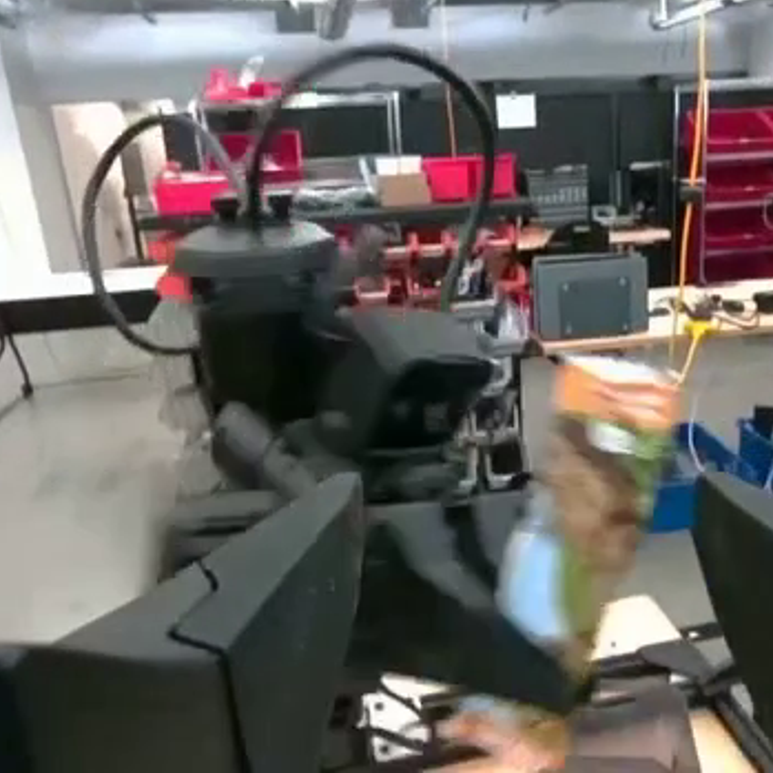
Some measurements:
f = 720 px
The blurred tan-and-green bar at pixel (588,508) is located 3 inches from the end effector's fingertips.
